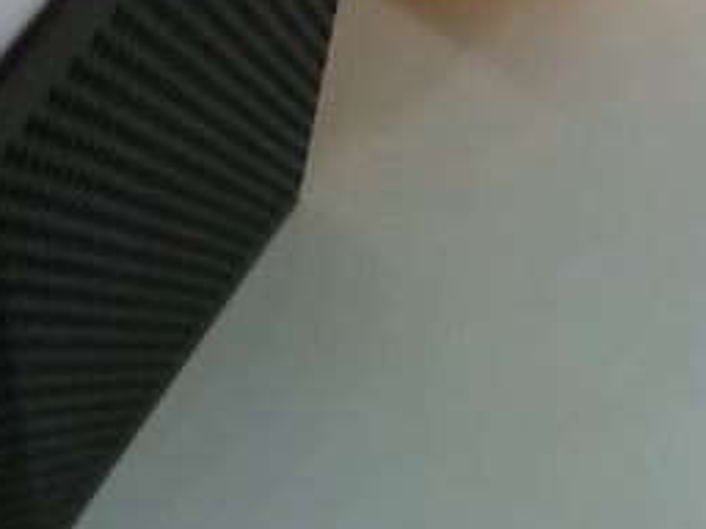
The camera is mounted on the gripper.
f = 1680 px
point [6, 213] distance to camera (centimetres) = 14.5
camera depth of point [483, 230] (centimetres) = 25.6
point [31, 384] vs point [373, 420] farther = point [373, 420]
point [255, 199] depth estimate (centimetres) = 23.0
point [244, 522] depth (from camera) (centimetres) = 22.8
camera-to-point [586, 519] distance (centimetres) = 23.5
